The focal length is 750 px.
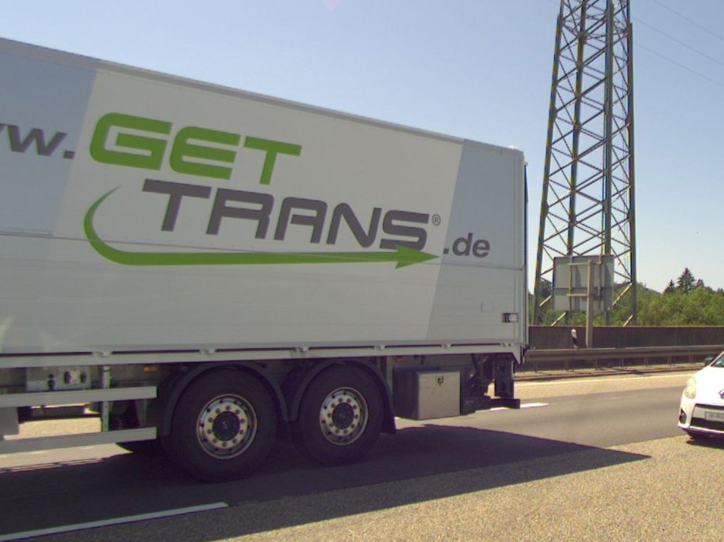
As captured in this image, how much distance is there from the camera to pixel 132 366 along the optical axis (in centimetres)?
729

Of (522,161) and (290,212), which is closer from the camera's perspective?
(290,212)

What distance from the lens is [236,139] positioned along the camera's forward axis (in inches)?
293

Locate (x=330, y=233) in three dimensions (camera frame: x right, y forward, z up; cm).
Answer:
(-31, 796, 37)

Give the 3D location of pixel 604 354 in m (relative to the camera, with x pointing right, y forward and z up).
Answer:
(7.41, 22.16, -2.43)

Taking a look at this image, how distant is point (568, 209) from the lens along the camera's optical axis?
63.7 metres

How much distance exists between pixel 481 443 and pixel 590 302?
50.0 ft

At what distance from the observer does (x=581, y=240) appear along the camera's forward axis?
208 ft

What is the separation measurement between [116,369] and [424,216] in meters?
3.59

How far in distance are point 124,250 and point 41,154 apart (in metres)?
0.95

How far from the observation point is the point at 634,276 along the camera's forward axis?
197 ft

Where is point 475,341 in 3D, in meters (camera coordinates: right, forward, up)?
(1.38, 8.96, -0.81)

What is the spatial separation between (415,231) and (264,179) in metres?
1.87

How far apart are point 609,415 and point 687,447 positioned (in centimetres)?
317

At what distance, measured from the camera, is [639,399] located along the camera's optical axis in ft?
47.2

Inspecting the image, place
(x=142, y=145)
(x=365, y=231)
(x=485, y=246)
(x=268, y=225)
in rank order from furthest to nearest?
(x=485, y=246) → (x=365, y=231) → (x=268, y=225) → (x=142, y=145)

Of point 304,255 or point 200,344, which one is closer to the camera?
point 200,344

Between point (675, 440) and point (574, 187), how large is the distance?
2029 inches

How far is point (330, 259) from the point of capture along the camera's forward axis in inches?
312

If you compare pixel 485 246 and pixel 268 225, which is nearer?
pixel 268 225

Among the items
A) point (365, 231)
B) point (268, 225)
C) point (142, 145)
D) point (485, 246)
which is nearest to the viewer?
point (142, 145)

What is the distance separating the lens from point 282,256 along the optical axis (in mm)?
7604

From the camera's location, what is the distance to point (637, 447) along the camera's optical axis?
8.74 metres
